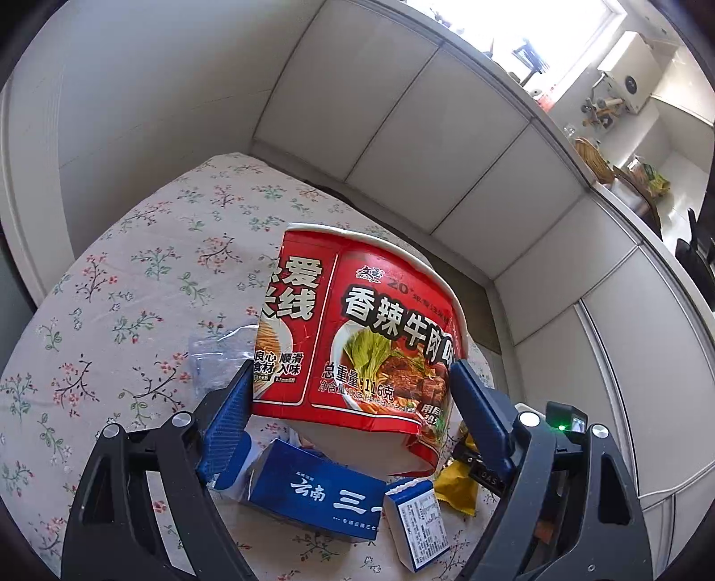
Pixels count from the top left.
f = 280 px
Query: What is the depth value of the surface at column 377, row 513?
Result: 168 millimetres
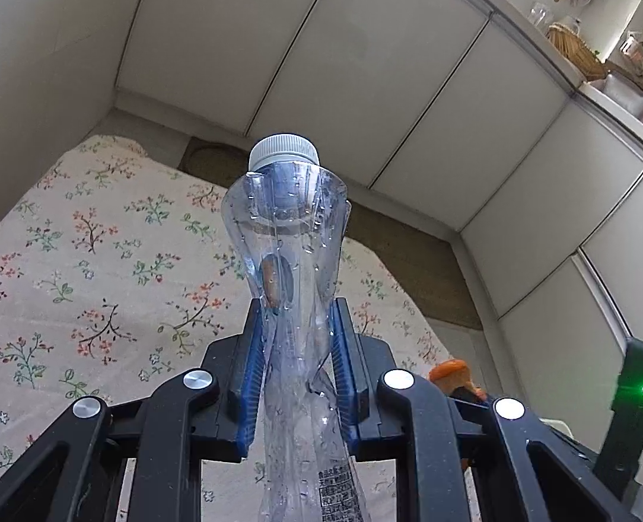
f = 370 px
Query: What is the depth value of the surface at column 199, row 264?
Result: 355 millimetres
